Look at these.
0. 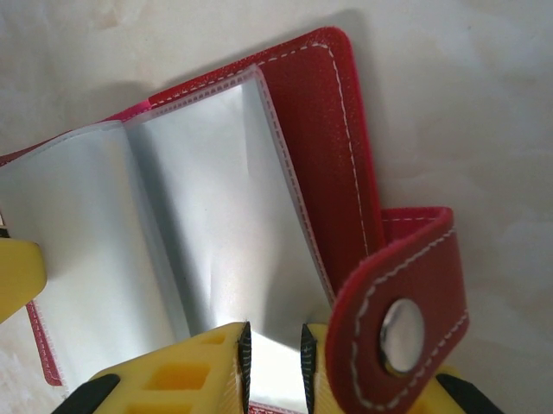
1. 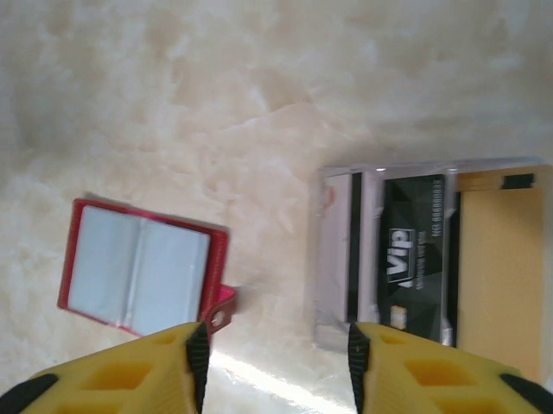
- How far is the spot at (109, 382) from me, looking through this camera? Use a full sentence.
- The distance between the camera and the spot at (109, 382) comes out to 7 cm.
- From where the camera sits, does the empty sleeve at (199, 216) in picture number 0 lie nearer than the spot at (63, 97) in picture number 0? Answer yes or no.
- Yes
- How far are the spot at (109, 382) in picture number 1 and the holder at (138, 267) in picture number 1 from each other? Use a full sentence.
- The segment joining the spot at (109, 382) in picture number 1 and the holder at (138, 267) in picture number 1 has a length of 22 cm.
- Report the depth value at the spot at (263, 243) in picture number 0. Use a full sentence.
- The spot at (263, 243) in picture number 0 lies at roughly 9 cm from the camera.
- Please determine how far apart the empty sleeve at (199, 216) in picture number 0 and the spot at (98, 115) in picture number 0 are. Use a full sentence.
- Taking depth into account, the empty sleeve at (199, 216) in picture number 0 and the spot at (98, 115) in picture number 0 are 6 cm apart.
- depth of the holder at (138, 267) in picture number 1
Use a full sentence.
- The distance between the lens and the holder at (138, 267) in picture number 1 is 28 cm.
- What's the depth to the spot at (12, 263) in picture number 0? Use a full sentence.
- The camera is separated from the spot at (12, 263) in picture number 0 by 9 cm.
